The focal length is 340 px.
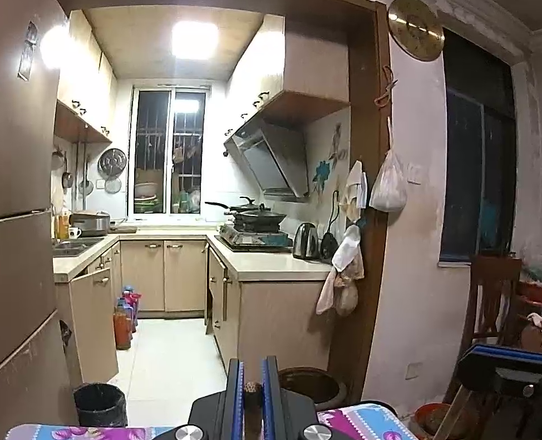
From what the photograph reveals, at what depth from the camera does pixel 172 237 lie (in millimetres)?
2896

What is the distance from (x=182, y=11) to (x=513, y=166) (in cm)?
235.4

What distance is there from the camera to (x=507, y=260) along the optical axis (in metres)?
1.639

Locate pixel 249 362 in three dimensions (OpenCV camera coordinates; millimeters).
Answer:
(-105, 722, 1633)

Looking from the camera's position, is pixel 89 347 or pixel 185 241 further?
pixel 185 241

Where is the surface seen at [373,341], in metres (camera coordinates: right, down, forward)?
(0.484, 0.546, 1.470)

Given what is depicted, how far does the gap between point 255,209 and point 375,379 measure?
4.449 feet

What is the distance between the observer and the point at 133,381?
181.0cm

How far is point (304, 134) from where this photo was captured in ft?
7.556

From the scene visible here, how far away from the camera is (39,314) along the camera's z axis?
84.2cm

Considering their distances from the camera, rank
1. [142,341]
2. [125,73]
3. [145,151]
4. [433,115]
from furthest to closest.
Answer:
[145,151]
[125,73]
[142,341]
[433,115]

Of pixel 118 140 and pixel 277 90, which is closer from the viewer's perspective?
pixel 277 90

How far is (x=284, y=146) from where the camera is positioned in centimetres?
223.5

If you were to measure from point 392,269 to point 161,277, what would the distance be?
6.904 feet

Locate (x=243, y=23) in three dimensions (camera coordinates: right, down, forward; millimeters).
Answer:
(-163, -1369, 2079)

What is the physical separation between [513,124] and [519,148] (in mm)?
169

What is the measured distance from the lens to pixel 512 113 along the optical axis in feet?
6.036

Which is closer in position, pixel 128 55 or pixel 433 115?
pixel 433 115

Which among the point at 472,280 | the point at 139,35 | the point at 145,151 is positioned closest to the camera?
the point at 472,280

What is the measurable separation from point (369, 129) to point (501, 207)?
3.683 ft

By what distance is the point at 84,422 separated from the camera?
112.4cm

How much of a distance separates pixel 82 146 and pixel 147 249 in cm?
125.6

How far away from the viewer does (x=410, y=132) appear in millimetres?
1452
